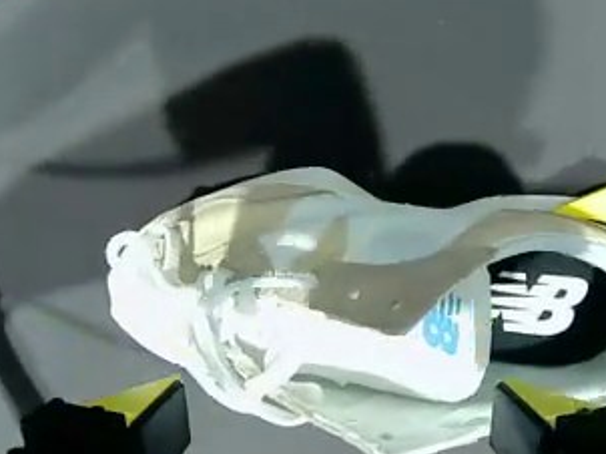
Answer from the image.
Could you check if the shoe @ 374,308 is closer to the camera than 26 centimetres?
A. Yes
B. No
A
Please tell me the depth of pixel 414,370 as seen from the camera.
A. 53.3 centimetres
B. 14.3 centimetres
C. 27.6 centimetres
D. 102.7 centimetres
B
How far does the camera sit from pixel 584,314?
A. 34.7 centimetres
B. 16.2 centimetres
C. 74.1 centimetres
B
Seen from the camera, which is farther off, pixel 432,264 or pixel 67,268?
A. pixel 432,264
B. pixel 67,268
B
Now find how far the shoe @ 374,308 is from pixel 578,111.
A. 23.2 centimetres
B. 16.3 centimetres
B
